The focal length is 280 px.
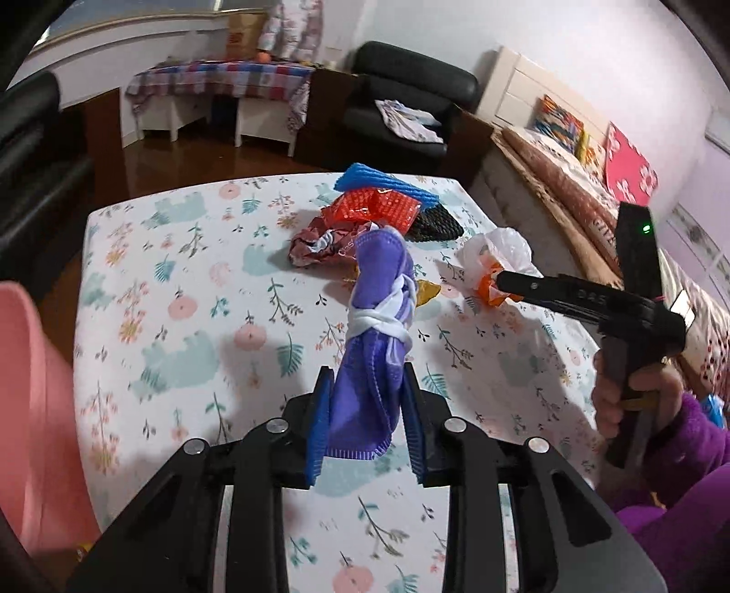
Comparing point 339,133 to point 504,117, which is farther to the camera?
point 504,117

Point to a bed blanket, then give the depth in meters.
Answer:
[593,219], 0.526 meters

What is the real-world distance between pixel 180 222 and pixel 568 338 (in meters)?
0.434

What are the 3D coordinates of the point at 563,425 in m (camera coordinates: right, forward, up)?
(0.179, 0.190, -0.113)

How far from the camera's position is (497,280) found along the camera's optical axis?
0.229 m

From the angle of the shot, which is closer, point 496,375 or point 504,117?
point 496,375

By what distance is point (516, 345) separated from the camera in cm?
23.8

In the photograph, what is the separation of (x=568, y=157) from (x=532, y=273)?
133.8 cm

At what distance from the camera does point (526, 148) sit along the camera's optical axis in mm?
918

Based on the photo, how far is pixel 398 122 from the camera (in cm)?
112.8

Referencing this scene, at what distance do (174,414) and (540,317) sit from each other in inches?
13.85

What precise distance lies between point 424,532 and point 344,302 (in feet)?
0.570

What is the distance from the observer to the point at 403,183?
22.8cm

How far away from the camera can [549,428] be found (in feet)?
0.609

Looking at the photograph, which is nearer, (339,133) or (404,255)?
(404,255)

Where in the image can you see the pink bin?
(32, 410)

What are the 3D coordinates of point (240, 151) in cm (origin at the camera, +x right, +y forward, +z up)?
(-72.5, 133.4, 86.0)

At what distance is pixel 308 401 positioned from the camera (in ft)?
0.308

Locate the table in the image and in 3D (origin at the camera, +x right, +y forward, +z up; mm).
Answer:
[150,283], at (-167, 171, 14)

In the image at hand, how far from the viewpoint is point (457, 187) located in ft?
1.373
